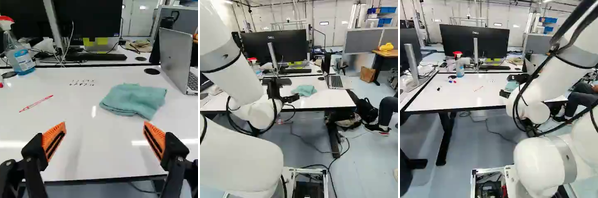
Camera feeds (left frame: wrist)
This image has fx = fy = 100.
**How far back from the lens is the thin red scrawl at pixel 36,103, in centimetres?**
Maybe 35.1 centimetres.

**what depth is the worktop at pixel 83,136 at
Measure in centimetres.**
It's 25.3 centimetres away.

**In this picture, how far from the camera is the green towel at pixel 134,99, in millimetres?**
The camera is 323 millimetres from the green towel at pixel 134,99.

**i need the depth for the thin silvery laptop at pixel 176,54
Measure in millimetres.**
About 387 millimetres from the camera.

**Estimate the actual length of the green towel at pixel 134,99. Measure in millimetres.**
It's about 203 millimetres long.

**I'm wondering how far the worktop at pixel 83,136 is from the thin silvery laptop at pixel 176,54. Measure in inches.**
About 18.2 inches apart.

